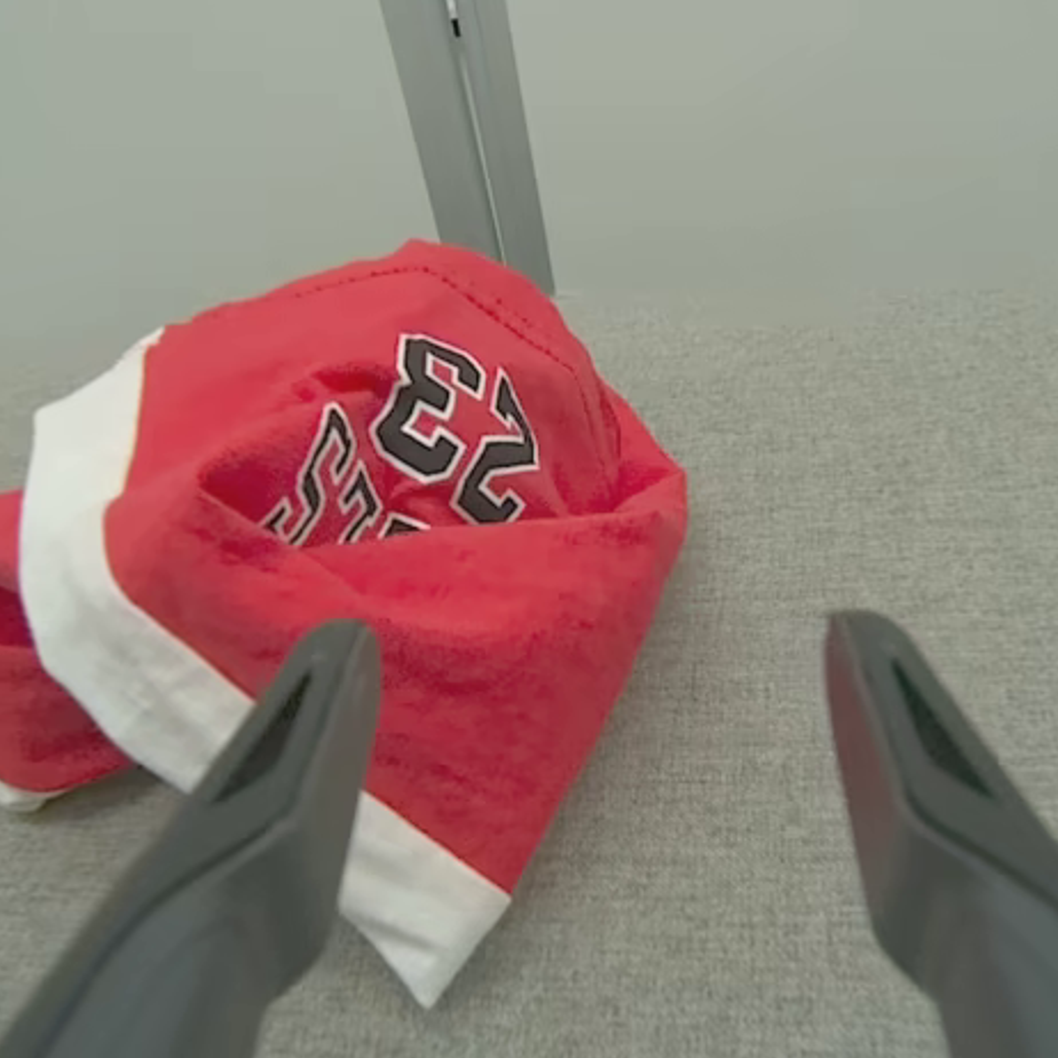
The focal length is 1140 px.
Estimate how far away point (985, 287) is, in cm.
38.7
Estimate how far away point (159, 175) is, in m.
0.761
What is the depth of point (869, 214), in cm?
69.0
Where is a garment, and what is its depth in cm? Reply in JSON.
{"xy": [360, 452], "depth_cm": 19.3}
